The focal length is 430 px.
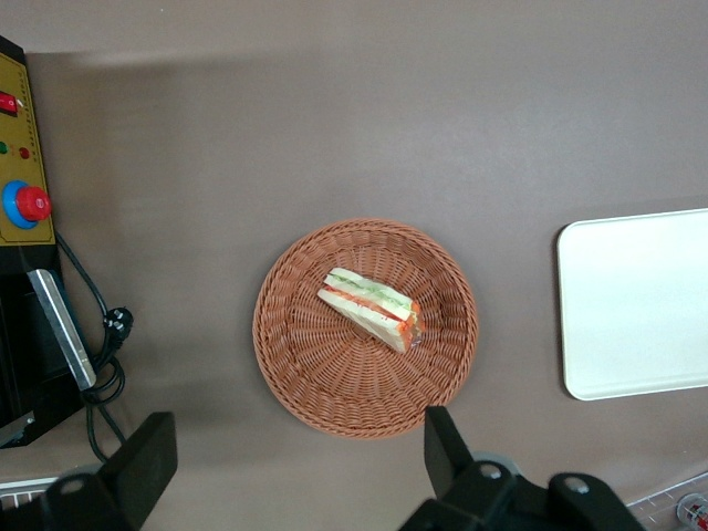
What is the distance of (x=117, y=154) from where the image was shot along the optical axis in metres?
0.579

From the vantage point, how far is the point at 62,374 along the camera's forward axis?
54.5 centimetres

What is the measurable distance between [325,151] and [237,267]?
203mm

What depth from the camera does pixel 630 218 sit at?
24.17 inches

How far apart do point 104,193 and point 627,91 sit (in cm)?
74.2

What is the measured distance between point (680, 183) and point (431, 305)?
40.3 cm

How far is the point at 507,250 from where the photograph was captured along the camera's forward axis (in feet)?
2.015

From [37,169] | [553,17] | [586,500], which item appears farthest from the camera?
[553,17]

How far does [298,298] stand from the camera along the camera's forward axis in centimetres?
59.4

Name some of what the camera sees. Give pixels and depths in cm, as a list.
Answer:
- round reddish-brown wicker basket (299, 375): 59.4 cm
- cream tray (642, 311): 62.8 cm
- sandwich (371, 311): 51.1 cm

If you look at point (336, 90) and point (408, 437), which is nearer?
point (336, 90)

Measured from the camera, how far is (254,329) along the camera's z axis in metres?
0.551

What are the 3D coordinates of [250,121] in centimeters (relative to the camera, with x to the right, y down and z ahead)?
(-14.5, -20.4, 58.3)

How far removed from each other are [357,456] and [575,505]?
1.921 ft

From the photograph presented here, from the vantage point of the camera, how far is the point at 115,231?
58.8 cm

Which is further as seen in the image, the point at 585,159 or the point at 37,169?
the point at 585,159

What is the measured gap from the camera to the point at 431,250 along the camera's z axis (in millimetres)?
558

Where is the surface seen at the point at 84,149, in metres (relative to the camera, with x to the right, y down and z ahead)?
(-0.369, -0.164, 0.577)
